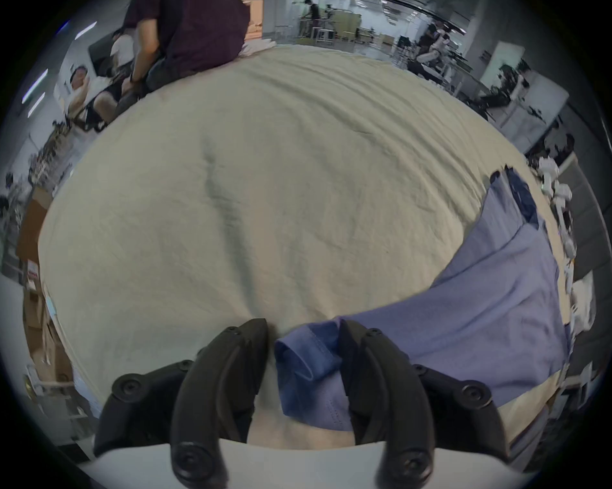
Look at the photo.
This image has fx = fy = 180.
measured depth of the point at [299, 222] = 12.5 centimeters
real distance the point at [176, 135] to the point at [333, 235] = 22.7 centimeters
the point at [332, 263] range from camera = 11.6 centimeters
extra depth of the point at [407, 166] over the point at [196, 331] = 6.6 centimeters
